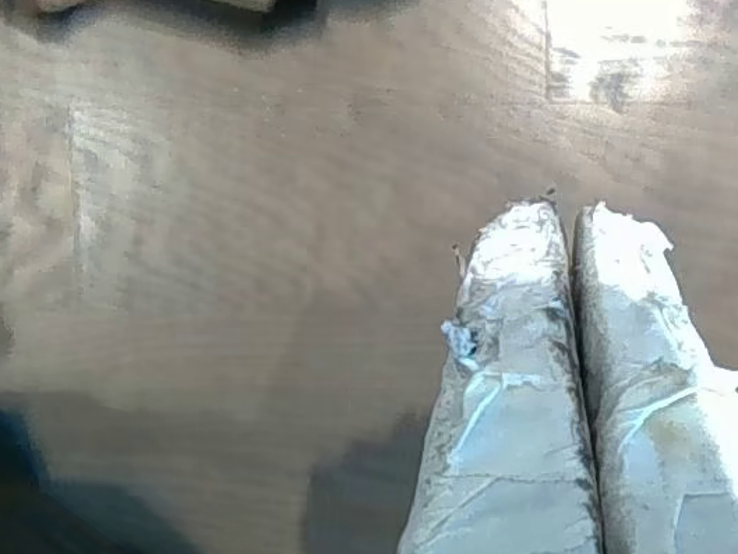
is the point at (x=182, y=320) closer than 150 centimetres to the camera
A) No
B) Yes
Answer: B
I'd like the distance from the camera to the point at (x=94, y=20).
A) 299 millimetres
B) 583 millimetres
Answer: B
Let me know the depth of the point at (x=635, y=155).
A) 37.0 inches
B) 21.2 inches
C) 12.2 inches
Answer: B
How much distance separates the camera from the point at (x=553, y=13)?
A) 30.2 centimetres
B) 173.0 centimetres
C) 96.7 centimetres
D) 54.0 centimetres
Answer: D
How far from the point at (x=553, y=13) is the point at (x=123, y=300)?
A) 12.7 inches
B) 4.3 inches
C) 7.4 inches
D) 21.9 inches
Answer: A
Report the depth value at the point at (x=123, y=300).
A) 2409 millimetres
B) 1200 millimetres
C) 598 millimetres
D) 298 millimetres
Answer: C
